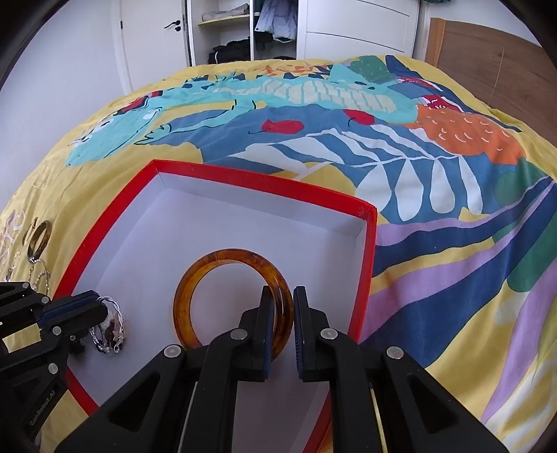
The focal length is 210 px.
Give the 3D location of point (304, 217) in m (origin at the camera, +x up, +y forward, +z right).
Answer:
(0.016, 0.165, 0.016)

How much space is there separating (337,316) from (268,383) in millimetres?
60

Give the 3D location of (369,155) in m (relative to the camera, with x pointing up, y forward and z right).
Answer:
(0.099, 0.234, 0.104)

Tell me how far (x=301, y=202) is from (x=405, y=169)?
0.512 feet

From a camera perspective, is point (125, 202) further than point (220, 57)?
No

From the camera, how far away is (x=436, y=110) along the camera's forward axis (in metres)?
0.32

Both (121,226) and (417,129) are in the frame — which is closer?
(121,226)

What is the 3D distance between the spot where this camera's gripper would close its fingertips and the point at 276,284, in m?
0.02

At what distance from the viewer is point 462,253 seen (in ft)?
0.46

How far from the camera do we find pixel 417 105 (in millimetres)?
347

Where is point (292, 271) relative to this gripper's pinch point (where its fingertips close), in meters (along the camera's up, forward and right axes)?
(0.013, 0.020, 0.005)

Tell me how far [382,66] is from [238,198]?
79.8 centimetres

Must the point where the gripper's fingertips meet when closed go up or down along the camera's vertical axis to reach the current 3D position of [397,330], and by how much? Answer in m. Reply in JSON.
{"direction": "down", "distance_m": 0.018}

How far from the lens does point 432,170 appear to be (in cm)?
21.6

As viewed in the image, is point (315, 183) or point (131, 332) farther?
point (315, 183)

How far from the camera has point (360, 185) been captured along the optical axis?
0.616 feet

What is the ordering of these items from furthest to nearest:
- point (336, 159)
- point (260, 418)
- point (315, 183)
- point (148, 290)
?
point (336, 159), point (315, 183), point (148, 290), point (260, 418)

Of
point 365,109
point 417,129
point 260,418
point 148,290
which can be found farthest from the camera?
point 365,109

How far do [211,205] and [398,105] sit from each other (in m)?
0.46

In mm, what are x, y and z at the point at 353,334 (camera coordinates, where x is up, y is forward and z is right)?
(-48, 95, 35)

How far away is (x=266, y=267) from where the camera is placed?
11.7cm

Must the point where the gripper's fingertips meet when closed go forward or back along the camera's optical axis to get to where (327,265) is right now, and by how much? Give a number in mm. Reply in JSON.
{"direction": "forward", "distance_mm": 21}

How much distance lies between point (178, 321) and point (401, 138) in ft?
1.17

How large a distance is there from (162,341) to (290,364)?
0.288ft

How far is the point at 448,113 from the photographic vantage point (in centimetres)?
28.8

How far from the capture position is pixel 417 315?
11.0 cm

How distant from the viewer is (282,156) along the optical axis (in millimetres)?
207
